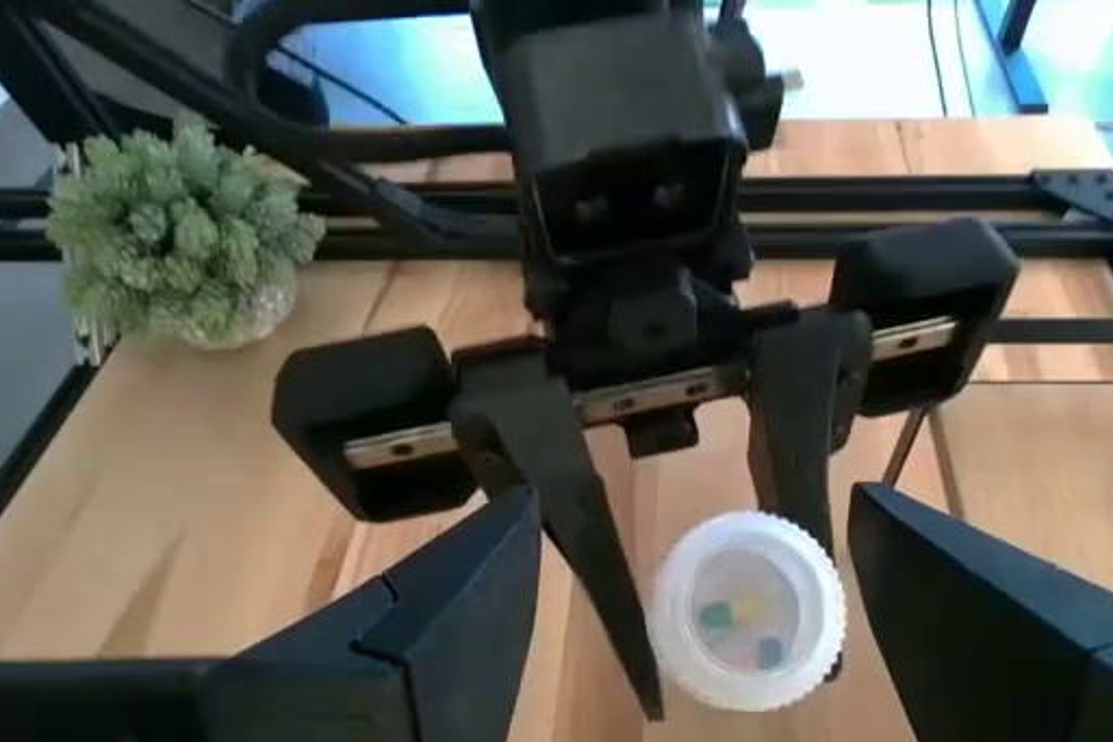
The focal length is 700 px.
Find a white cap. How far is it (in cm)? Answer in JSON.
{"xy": [747, 615], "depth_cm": 11.4}
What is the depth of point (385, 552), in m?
0.401
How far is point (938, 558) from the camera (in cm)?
8.0
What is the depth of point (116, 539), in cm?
41.4
